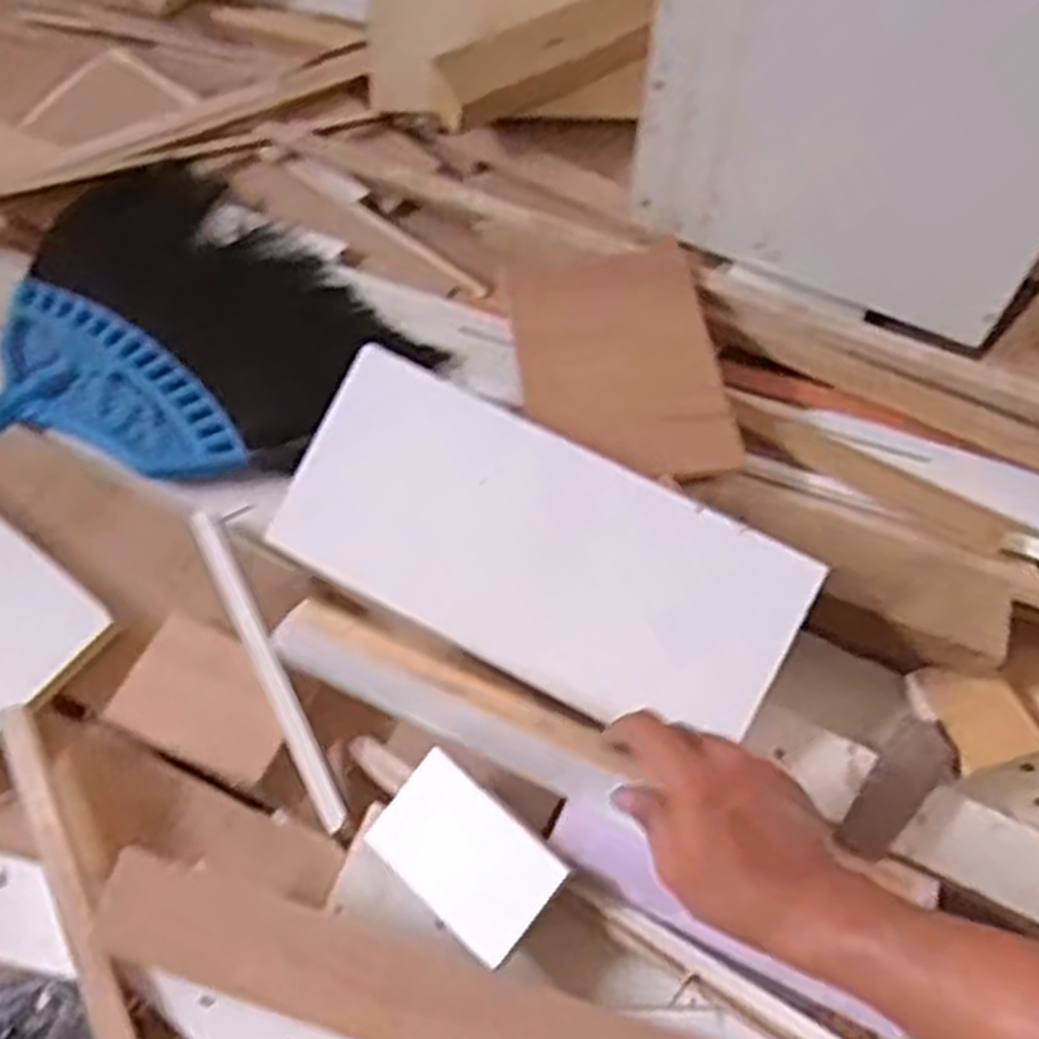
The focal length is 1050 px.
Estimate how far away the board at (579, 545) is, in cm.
66.8
